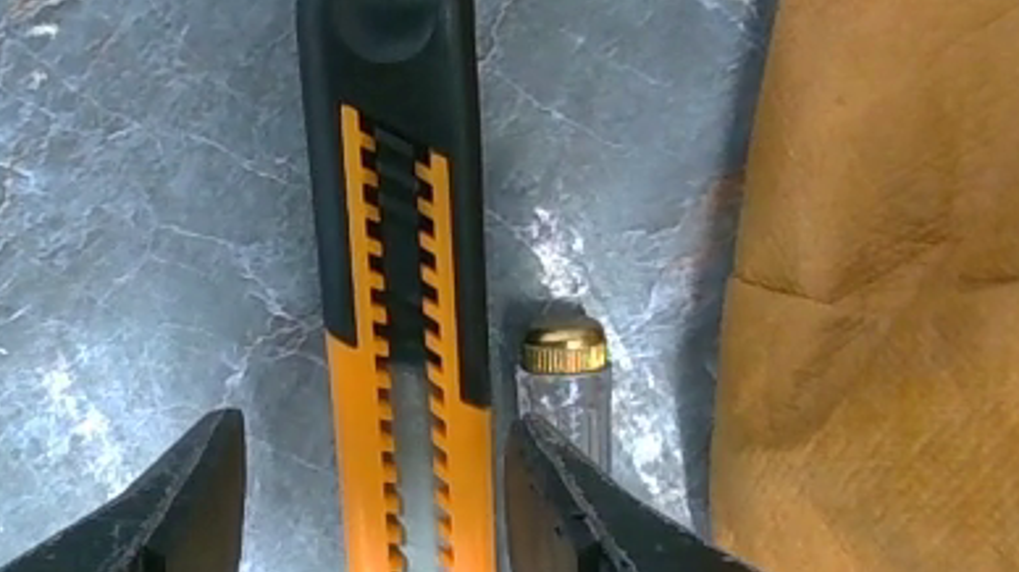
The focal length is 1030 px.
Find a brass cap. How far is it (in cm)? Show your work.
Position in the image: (568, 347)
Edges: (521, 346), (607, 346)
Apparent size = 607 - 521 = 86 px
Physical size ≈ 1.3 cm
Depth = focal length · physical size / apparent size = 1030 · 1.3 / 86 = 15.6 cm
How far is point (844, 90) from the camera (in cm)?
14.4
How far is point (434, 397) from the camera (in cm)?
15.3
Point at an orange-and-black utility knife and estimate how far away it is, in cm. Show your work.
Position in the image: (387, 59)
Edges: (336, 425), (490, 412)
Apparent size = √((490 - 336)² + (425 - 412)²) = 155 px
Physical size ≈ 2.3 cm
Depth = focal length · physical size / apparent size = 1030 · 2.3 / 155 = 15.3 cm
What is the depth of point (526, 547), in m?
0.121
